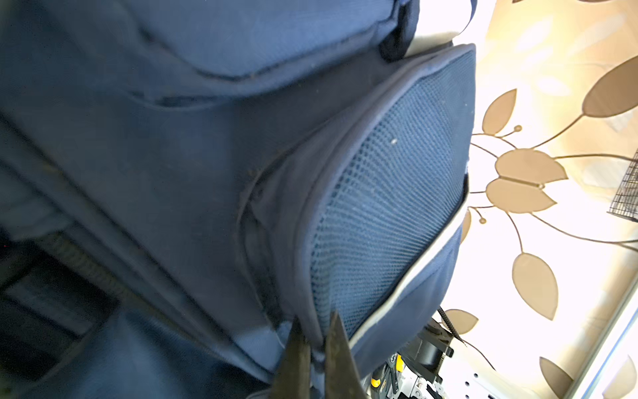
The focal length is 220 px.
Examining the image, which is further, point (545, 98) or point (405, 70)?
point (545, 98)

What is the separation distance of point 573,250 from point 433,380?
45.4cm

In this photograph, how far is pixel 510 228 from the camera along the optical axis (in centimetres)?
56.8

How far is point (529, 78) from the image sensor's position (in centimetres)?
53.1

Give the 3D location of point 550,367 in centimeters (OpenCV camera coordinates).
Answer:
(55.8, 37.9, 53.3)

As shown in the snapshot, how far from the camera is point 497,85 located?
0.569 meters

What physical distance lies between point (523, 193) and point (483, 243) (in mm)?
152

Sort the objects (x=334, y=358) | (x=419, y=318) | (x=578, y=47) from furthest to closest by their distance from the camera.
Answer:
1. (x=578, y=47)
2. (x=419, y=318)
3. (x=334, y=358)

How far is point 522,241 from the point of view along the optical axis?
0.555 meters

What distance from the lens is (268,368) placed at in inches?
4.85

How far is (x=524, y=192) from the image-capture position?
1.799ft

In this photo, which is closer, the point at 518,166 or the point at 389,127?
the point at 389,127

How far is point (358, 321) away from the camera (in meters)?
0.105

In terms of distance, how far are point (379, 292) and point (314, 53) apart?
103 mm

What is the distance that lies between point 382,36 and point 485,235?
0.688 metres

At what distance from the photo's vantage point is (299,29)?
62mm

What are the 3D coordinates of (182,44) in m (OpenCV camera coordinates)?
(-0.032, -0.034, 0.052)

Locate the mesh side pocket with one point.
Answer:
[379,214]
